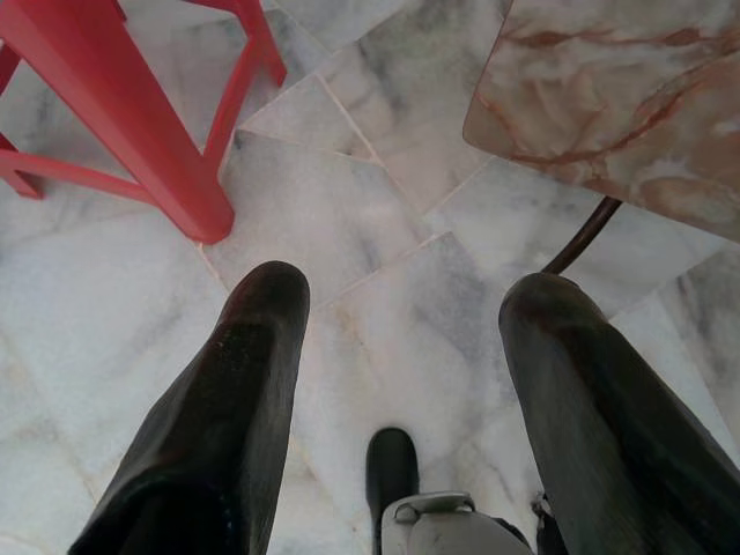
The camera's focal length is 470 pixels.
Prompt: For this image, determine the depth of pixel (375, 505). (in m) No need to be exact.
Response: Maybe 0.60 meters.

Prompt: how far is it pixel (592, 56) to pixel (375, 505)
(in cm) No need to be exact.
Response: That's roughly 55 centimeters.

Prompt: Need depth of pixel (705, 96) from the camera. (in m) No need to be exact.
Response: Pixel (705, 96) sits about 0.35 meters away.

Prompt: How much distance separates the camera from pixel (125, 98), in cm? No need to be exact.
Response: Close to 43 centimeters.

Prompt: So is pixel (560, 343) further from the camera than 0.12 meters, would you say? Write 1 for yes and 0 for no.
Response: 0

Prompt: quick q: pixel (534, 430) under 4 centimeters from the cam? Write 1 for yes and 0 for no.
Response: 0

